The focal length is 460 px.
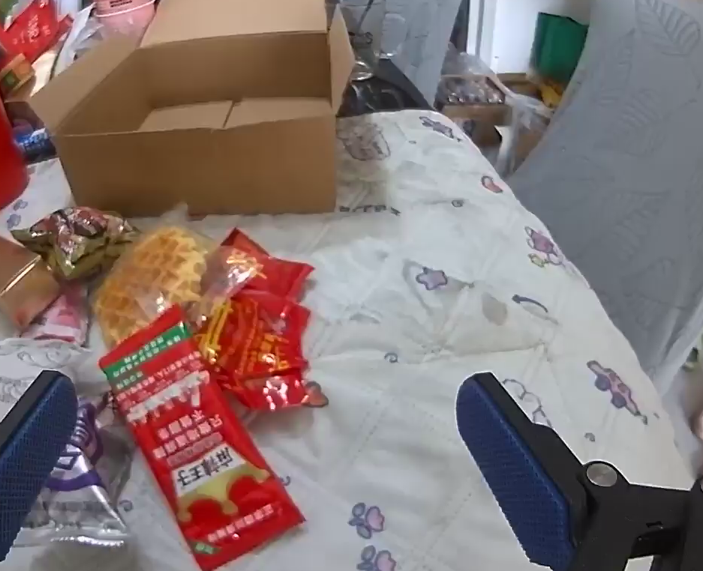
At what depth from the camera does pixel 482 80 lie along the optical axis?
1.769m

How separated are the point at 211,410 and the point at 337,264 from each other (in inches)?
5.99

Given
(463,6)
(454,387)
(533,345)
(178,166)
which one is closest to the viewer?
(454,387)

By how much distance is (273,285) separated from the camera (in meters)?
0.297

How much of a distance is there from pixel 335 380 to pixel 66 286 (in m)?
0.211

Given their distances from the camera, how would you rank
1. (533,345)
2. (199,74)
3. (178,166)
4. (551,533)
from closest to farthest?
1. (551,533)
2. (533,345)
3. (178,166)
4. (199,74)

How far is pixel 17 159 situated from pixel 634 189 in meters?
0.762

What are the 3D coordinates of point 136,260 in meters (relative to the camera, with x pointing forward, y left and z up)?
(0.279, 0.139, 0.015)

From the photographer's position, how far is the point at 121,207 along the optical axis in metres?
0.356

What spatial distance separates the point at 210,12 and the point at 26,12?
1.072 ft

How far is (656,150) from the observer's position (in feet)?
1.671

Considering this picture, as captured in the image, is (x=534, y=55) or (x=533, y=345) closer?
(x=533, y=345)

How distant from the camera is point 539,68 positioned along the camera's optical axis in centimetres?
196.7

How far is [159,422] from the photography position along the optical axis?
21.4 cm

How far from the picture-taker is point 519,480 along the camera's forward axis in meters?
0.084

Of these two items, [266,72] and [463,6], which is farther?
[463,6]

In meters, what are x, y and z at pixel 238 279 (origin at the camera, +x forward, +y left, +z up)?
(0.269, 0.067, 0.003)

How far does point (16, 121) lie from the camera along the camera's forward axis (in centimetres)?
44.3

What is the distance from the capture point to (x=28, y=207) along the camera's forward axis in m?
0.376

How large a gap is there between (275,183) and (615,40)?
56.8cm

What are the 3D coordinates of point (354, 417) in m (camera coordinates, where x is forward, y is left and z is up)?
(0.246, -0.003, -0.072)

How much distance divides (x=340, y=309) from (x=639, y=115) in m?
0.533
